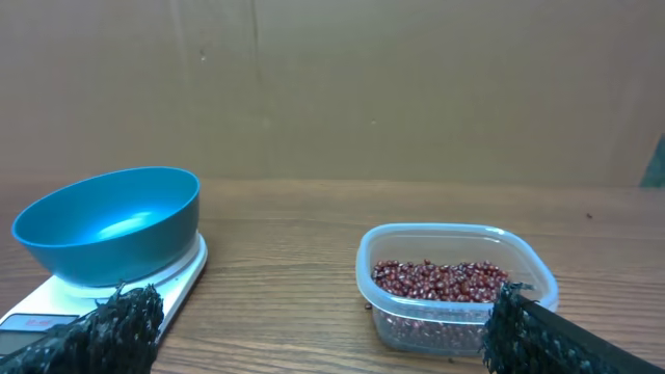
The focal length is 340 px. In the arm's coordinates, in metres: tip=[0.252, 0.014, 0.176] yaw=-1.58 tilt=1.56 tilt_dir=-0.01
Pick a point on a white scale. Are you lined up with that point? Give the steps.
White scale: at (60, 300)
Going straight down, the gripper lands: below the picture
Gap right in the picture: about -0.268 m
Gap up in the picture: about 0.176 m
Picture right, in the arm's axes = (cos(yaw), sin(yaw)) = (cos(-1.58), sin(-1.58)) = (-0.009, -1.000)
Picture up, in the arm's axes = (-sin(yaw), cos(yaw)) = (1.000, -0.009)
Move = gap right * picture right + gap up * picture up = -0.268 * (-0.009, -1.000) + 0.176 * (1.000, -0.009) = (0.178, 0.266) m
Target = tip + move = (0.252, 0.014) + (0.178, 0.266) = (0.430, 0.280) m
Length of the move = sqrt(0.178^2 + 0.266^2) = 0.320 m
Lined up (within 0.02 m)? 0.320 >= 0.02, so no
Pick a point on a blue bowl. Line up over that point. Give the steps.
Blue bowl: at (81, 222)
Going straight down, the gripper lands: below the picture
Gap right in the picture: about -0.288 m
Gap up in the picture: about 0.255 m
Picture right, in the arm's axes = (cos(yaw), sin(yaw)) = (cos(-1.58), sin(-1.58)) = (-0.009, -1.000)
Picture up, in the arm's axes = (-sin(yaw), cos(yaw)) = (1.000, -0.009)
Move = gap right * picture right + gap up * picture up = -0.288 * (-0.009, -1.000) + 0.255 * (1.000, -0.009) = (0.258, 0.286) m
Target = tip + move = (0.252, 0.014) + (0.258, 0.286) = (0.510, 0.300) m
Length of the move = sqrt(0.258^2 + 0.286^2) = 0.385 m
Lined up to begin with (within 0.02 m)? 0.385 >= 0.02, so no
